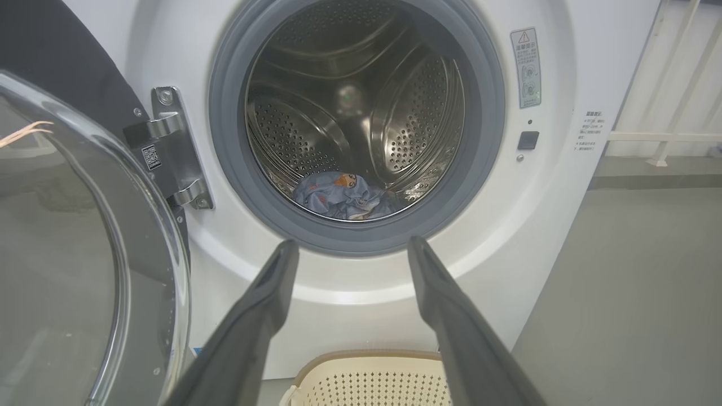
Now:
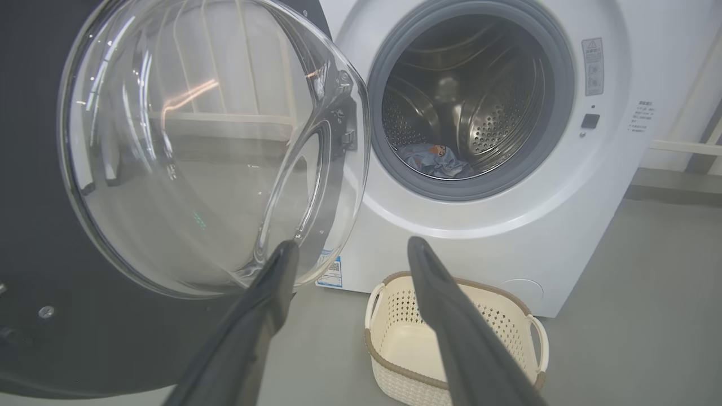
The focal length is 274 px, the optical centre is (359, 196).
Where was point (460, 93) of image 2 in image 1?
[366, 105]
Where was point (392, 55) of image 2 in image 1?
[237, 65]
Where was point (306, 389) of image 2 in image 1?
out of view
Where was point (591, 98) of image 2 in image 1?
[527, 111]
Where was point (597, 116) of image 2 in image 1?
[535, 133]
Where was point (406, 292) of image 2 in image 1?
[332, 381]
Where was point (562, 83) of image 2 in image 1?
[490, 93]
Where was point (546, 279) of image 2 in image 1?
[494, 324]
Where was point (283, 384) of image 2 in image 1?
out of view
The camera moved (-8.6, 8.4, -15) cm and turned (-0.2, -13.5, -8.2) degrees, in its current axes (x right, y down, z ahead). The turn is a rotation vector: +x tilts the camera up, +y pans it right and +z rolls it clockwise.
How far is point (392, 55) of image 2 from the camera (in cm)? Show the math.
Match in image 1: (237, 65)
Lens distortion: small
With the camera's turn undone = (237, 65) rotated by (0.2, 13.5, 8.2) degrees = (326, 62)
Shift in x = 326 - 392 = -66 px
Pixels from centre = 326 - 359 = -33 px
Depth = (focal length · move right - pixels from centre · move ahead) / shift = (274 · (-8.6) - (-33) · (-15)) / (-66) = (-2356.4 - 495) / (-66) = -2851.4 / (-66) = 43.2 cm
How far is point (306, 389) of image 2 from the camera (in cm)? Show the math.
Match in image 1: out of view, so can't triangulate
Depth by eye ≈ 48.5 cm
